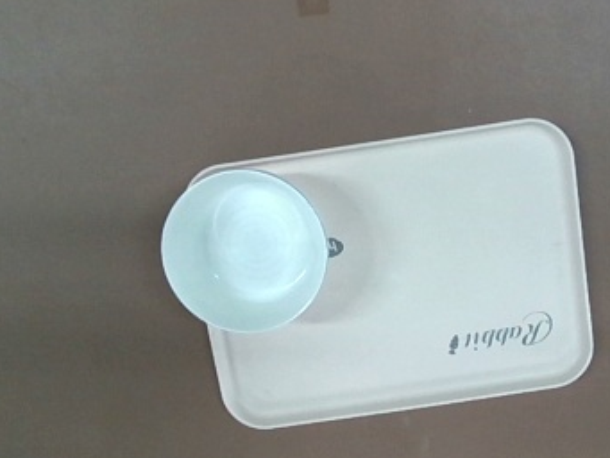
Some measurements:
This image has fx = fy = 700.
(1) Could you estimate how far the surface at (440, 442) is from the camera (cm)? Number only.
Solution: 57.5
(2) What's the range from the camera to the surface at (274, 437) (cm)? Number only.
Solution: 59.3
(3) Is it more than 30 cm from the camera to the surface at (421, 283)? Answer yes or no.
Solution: Yes
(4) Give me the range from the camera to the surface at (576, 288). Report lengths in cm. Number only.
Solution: 53.7
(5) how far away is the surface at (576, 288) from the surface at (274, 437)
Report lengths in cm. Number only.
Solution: 28.1
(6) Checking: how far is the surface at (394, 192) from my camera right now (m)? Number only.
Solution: 0.544
